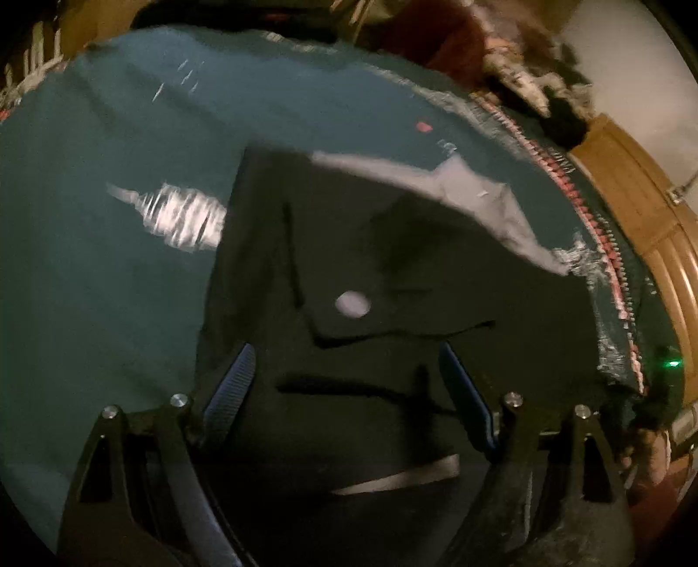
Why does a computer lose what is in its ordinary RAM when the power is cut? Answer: Ordinary RAM is volatile, so it needs constant power to keep its data.
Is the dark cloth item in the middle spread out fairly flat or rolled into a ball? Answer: It is lying fairly flat, with some folds in it.
Give me the range from the camera to the spot located at (371, 271). Answer: About 143 millimetres.
What is the distance between the spot located at (371, 271) and pixel (370, 301), measured point to point? Answer: About 18 millimetres.
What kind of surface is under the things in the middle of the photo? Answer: They are on a blue-green fabric cover with white patterns and a red and white patterned strip.
In this picture, how far from the camera is pixel (538, 247)? Answer: About 296 millimetres.
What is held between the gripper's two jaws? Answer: Nothing; the jaws are apart
